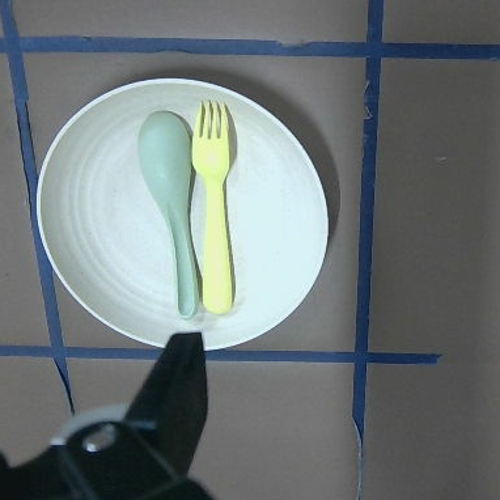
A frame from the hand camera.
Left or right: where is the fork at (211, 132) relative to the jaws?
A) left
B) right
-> A) left
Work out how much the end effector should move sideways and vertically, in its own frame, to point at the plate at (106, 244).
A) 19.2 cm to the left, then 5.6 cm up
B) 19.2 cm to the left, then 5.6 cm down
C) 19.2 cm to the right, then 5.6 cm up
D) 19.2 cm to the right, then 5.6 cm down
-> B) 19.2 cm to the left, then 5.6 cm down
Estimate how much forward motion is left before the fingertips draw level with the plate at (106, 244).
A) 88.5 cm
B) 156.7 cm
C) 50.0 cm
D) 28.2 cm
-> D) 28.2 cm
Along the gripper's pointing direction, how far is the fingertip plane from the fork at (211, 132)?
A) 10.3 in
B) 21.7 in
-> A) 10.3 in
